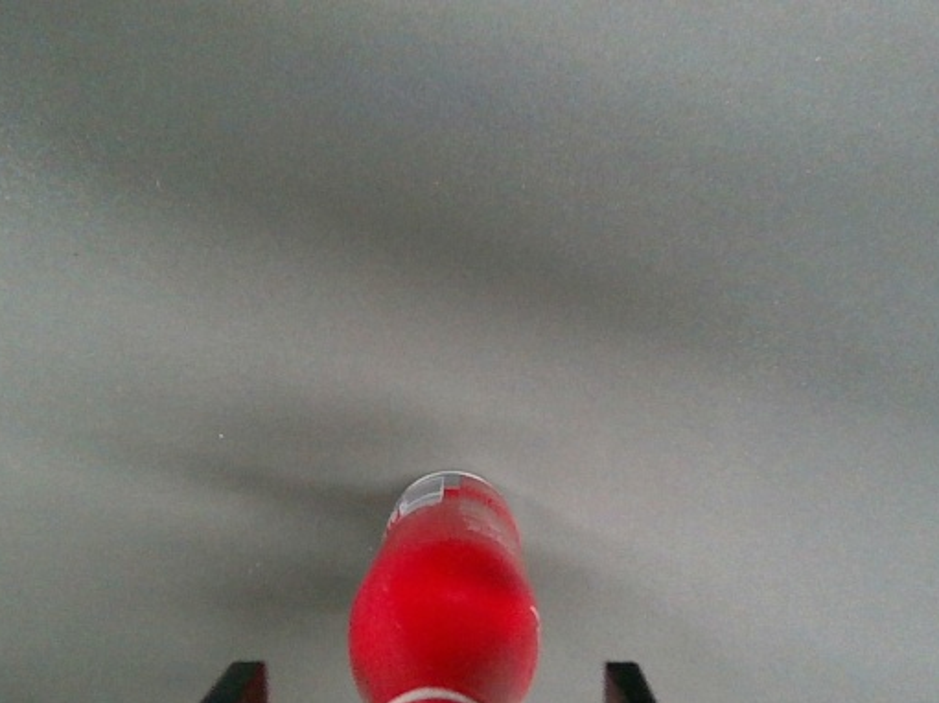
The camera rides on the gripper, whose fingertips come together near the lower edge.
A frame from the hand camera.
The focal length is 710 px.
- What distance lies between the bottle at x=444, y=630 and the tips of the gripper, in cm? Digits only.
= 1.4
